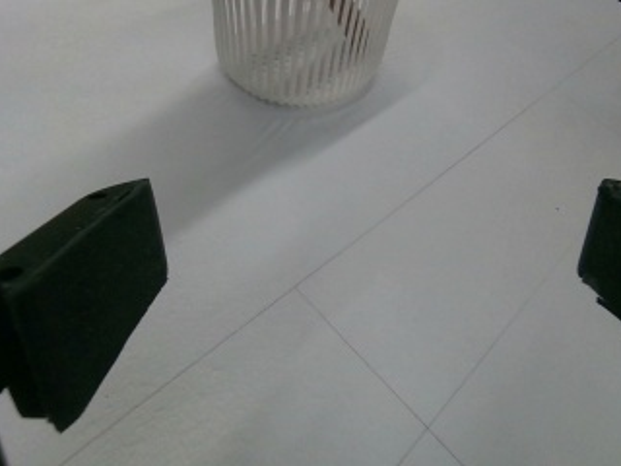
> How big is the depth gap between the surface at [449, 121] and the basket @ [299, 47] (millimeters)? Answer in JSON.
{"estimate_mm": 60}
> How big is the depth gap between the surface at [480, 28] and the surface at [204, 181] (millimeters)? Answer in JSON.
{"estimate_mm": 142}
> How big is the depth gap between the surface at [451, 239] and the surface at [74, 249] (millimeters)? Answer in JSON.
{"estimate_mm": 185}
